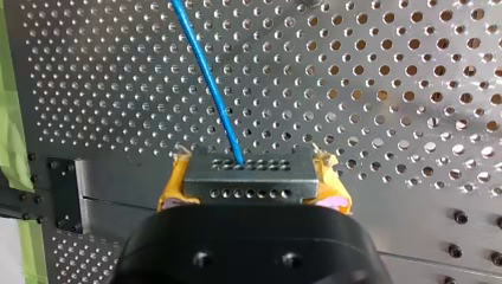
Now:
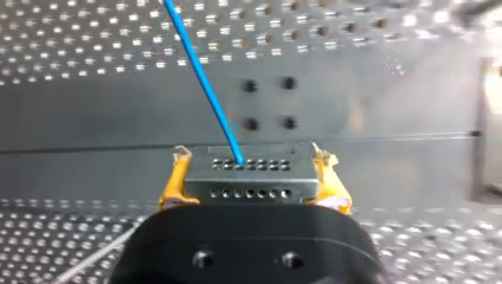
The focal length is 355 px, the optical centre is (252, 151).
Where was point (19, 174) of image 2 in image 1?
hidden
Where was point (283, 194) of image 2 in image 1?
moved
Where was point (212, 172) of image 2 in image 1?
moved
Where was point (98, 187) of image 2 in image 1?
hidden
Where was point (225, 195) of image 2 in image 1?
moved
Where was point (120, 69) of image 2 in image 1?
hidden
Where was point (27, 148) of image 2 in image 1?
hidden
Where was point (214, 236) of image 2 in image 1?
on the gripper
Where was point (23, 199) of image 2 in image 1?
hidden
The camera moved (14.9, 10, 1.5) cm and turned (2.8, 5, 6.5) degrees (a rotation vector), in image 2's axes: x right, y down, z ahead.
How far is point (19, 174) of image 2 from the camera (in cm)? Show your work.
Same point in image 1: hidden, so can't triangulate
Estimated depth ≈ 37.7 cm
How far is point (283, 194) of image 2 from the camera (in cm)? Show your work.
Same point in image 1: it moved, so can't triangulate
Estimated depth ≈ 11.3 cm
